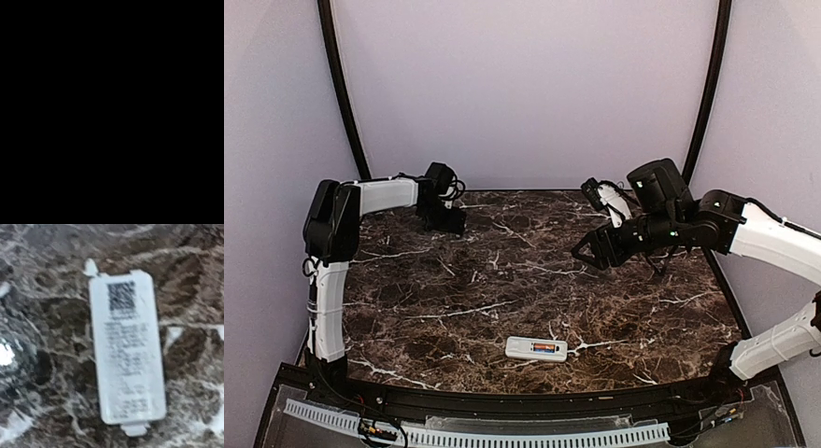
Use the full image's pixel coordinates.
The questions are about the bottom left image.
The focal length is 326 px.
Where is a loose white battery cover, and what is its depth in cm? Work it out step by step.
Location: (126, 348)
Edge pixels: (119, 275), (136, 435)
Size in the image = sqrt((136 - 119)^2 + (435 - 275)^2) = 161 px
True size ≈ 6.2 cm
Depth = focal length * true size / size in the image = 326 * 6.2 / 161 = 12.6 cm
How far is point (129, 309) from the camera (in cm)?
12.2
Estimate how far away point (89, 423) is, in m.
0.123
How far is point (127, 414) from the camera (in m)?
0.115
